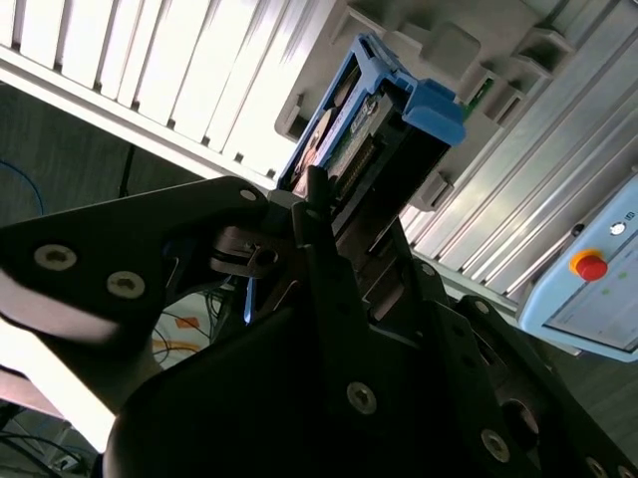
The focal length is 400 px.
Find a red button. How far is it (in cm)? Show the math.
Pixel: (590, 268)
Edge pixels: (580, 250), (595, 280)
Span in the image = √((595 - 580)² + (280 - 250)²) = 34 px
Real span ≈ 3.7 cm
Depth = focal length · real span / span in the image = 400 · 3.7 / 34 = 43.5 cm
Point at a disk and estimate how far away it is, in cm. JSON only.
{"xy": [372, 125], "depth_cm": 13.6}
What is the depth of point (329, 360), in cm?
7.1
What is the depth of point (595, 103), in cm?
40.2
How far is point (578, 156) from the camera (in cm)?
43.2
